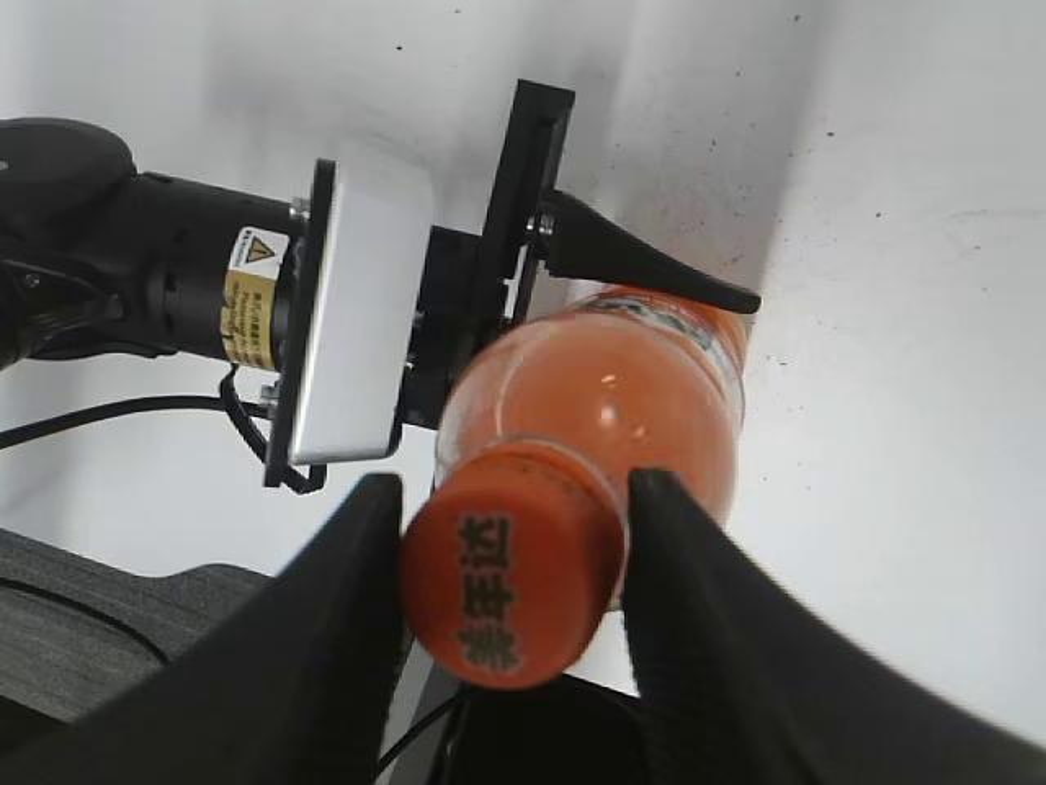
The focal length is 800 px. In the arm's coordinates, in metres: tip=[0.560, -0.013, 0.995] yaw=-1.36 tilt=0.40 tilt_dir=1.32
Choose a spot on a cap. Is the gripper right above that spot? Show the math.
Cap: at (510, 591)
Going straight down, the gripper lands at: (518, 531)
Offset right in the image ~ 0.005 m
Offset up in the image ~ 0.001 m
Image right, in the arm's axes = (cos(yaw), sin(yaw)) = (cos(-1.36), sin(-1.36)) = (0.209, -0.978)
Image up, in the arm's axes = (-sin(yaw), cos(yaw)) = (0.978, 0.209)
Move = offset right * image right + offset up * image up = 0.005 * (0.209, -0.978) + 0.001 * (0.978, 0.209) = (0.002, -0.005) m
Target = tip + move = (0.560, -0.013) + (0.002, -0.005) = (0.562, -0.018) m
Distance to move = sqrt(0.002**2 + (-0.005)**2) = 0.005 m
Lined up (within 0.02 m)? 0.005 < 0.02, so yes
